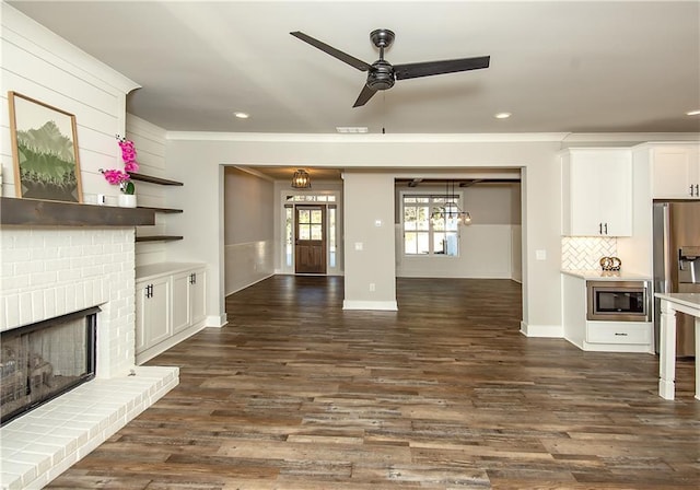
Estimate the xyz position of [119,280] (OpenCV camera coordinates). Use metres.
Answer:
(-2.00, 0.31, 3.15)

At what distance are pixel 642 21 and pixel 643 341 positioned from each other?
353 cm

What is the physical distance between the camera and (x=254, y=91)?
3436 mm

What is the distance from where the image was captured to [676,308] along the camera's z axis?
116 inches

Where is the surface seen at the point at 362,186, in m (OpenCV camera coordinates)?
(0.22, -1.02, 6.35)

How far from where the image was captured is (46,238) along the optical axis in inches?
96.0

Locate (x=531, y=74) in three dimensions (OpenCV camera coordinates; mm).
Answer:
(1507, -1416, 3025)

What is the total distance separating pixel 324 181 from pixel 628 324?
8164 mm

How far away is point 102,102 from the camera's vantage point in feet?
9.98

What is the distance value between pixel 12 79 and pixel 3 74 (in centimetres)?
5

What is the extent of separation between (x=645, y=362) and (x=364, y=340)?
305cm

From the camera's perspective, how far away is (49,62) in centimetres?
257

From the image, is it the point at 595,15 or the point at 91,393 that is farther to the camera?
the point at 91,393

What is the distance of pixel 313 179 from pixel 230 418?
8539 millimetres

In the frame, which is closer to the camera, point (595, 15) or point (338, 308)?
point (595, 15)

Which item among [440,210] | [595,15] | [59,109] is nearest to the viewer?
[595,15]

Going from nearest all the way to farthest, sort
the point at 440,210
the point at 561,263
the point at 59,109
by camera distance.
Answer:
the point at 59,109 < the point at 561,263 < the point at 440,210

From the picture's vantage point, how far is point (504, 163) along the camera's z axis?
4.88 meters

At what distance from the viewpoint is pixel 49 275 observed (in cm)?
247

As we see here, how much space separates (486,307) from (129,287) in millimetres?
5628

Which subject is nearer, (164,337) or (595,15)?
(595,15)

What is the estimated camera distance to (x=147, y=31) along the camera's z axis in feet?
7.97

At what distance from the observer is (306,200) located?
10.9 meters
